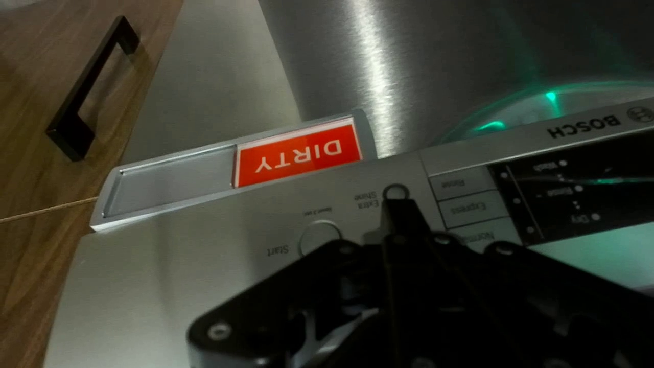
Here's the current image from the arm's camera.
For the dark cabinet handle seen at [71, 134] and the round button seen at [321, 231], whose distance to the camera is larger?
The dark cabinet handle, it's more distant.
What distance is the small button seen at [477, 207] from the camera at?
Looks like 17.6cm.
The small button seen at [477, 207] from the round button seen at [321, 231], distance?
7.5cm or so.
